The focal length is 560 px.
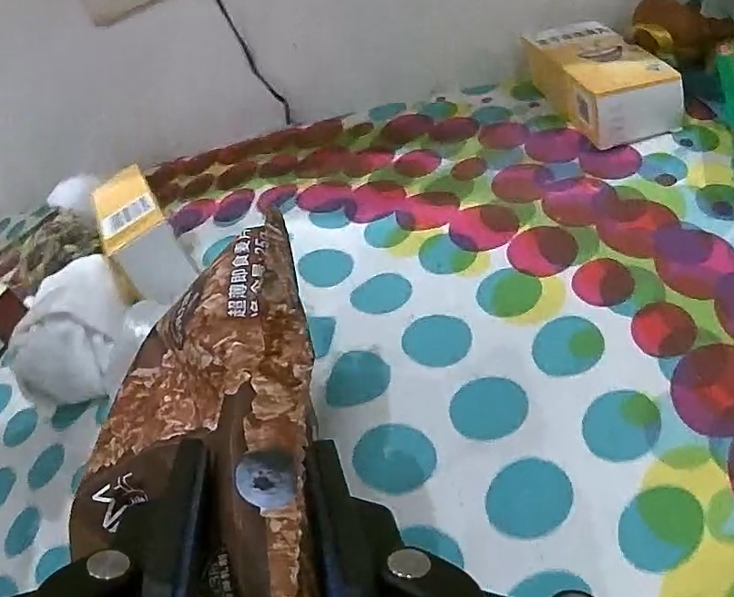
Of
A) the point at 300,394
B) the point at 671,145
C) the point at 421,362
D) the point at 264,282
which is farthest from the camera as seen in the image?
the point at 671,145

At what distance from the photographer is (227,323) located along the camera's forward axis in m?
0.131

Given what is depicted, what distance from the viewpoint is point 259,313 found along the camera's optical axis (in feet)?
0.422

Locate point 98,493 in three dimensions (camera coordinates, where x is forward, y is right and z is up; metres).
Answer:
(0.123, -0.066, -0.050)

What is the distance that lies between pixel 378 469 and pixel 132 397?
76 millimetres

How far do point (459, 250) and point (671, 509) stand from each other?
0.130 metres

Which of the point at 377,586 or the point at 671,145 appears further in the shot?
the point at 671,145

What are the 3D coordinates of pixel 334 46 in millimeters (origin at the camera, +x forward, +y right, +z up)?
(321, -15, 155)

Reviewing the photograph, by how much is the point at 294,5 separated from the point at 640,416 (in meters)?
0.286

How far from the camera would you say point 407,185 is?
0.883 feet

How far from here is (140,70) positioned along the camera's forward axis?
344mm

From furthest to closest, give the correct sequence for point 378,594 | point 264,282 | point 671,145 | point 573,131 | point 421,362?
1. point 573,131
2. point 671,145
3. point 421,362
4. point 264,282
5. point 378,594

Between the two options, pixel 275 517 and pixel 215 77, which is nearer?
pixel 275 517

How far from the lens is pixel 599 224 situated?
0.689 feet

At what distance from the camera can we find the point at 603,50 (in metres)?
0.248

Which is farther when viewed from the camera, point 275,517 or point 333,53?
point 333,53

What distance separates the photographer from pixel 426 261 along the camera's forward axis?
0.226 metres

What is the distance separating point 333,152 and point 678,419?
0.236 metres

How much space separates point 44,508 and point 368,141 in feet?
0.829

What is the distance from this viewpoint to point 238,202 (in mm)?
311

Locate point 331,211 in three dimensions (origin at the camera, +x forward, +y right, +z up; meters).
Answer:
(0.272, -0.017, 0.043)

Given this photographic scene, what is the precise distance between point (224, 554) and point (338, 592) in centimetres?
2.9

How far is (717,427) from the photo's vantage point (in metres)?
0.138
